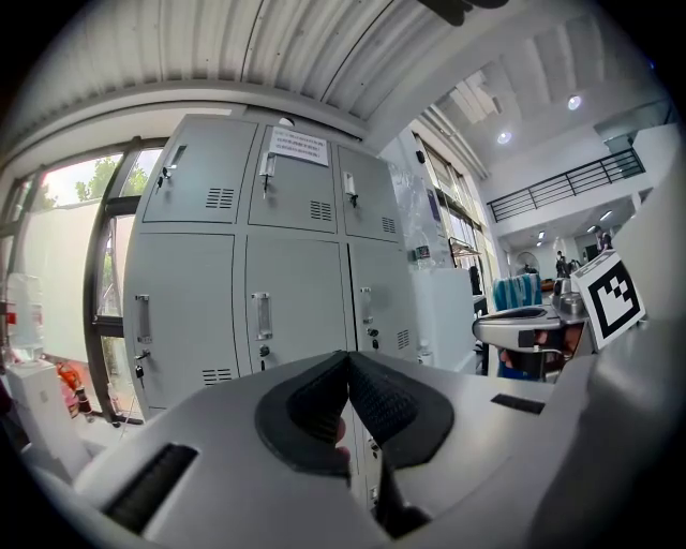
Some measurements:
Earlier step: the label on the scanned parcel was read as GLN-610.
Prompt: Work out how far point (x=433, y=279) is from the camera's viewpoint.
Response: 56.8 cm

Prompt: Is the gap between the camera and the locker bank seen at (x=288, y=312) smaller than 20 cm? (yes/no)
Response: no

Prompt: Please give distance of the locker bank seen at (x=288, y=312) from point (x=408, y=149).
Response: 257.8 cm

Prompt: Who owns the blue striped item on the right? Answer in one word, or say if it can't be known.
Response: Unknown

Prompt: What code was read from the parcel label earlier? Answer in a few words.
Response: GLN-610

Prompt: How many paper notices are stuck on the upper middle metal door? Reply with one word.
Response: One

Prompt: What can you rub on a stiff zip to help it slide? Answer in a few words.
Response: Candle wax or pencil graphite

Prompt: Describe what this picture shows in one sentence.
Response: A wide, rounded view from a gripper shows grey metal lockers with keys in their locks, beside windows in a bright room with a high ceiling.

